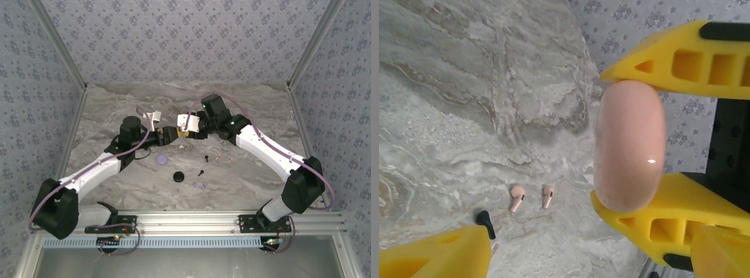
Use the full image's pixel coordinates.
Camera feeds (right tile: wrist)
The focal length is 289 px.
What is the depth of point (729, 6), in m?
0.607
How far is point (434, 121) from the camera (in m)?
0.301
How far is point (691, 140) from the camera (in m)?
0.676
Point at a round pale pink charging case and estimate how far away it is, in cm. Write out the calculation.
Pixel: (630, 144)
Edges: (625, 211), (634, 81)
Apparent size = √((634 - 625)² + (211 - 81)²) = 130 px
Actual size ≈ 4.6 cm
Depth = focal length · actual size / apparent size = 289 · 4.6 / 130 = 10.2 cm
